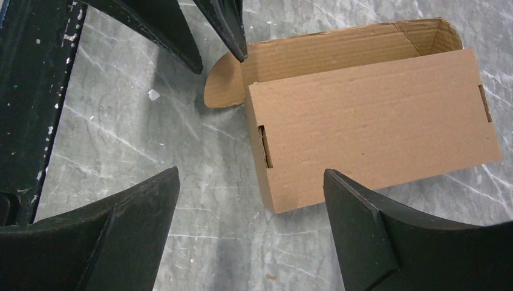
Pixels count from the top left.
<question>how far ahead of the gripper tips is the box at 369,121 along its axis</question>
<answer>0.054 metres</answer>
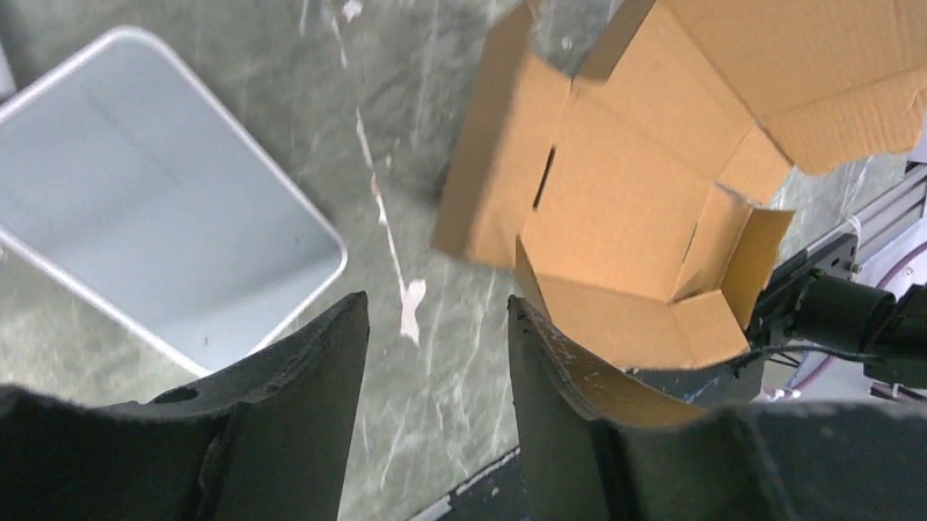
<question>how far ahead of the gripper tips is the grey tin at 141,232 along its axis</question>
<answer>0.019 metres</answer>
